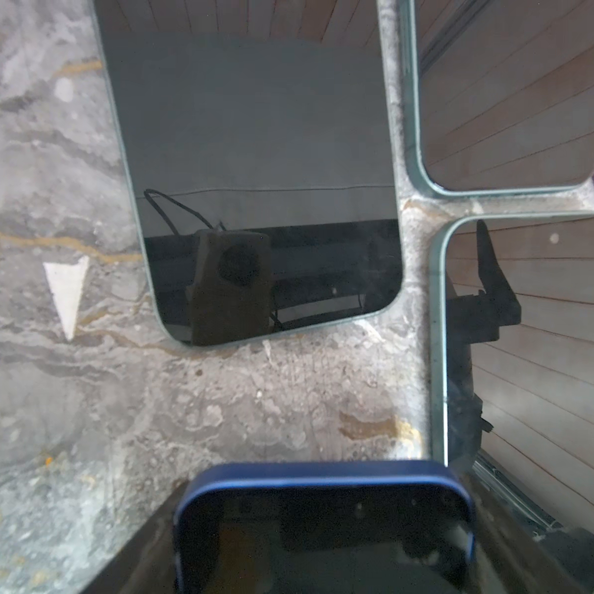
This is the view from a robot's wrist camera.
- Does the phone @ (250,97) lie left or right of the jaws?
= left
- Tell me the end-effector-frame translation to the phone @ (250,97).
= 1.9 cm left / 9.4 cm up / 3.6 cm forward.
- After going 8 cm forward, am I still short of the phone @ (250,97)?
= Nope.
